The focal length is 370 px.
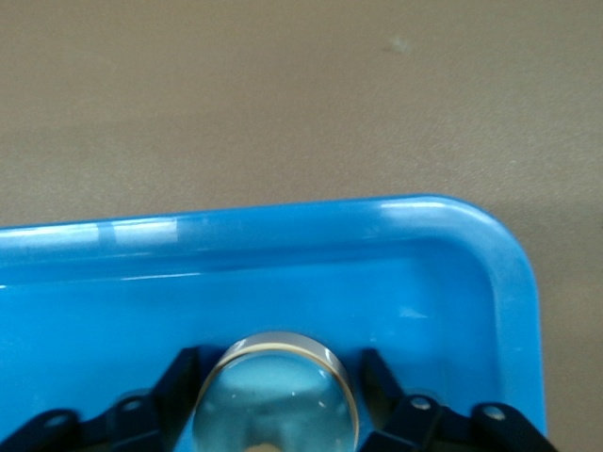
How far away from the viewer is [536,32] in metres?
0.143

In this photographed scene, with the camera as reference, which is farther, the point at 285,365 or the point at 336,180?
the point at 336,180

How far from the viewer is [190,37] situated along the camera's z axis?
0.151 m

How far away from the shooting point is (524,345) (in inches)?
4.59

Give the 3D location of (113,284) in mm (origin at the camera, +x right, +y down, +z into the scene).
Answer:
(-82, 25, 156)

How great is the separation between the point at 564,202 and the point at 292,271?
0.370 ft

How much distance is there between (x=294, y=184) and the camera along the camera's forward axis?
15.0cm

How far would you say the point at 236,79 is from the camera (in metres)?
0.150

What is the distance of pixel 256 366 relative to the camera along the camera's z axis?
12.9 centimetres

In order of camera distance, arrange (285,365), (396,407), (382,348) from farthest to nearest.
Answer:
(382,348)
(285,365)
(396,407)

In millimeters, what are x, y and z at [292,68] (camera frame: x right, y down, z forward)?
(-5, -65, 149)

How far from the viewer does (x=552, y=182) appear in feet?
0.473

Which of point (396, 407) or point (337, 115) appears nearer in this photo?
point (396, 407)

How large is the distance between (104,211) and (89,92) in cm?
5.1

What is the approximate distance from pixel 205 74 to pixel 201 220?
68 mm

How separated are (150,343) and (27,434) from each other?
60 millimetres

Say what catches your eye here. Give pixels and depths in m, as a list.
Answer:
- tray [452,282]: 0.136 m
- pale blue domed bell [274,400]: 0.120 m

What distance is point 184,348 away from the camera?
15.2 centimetres
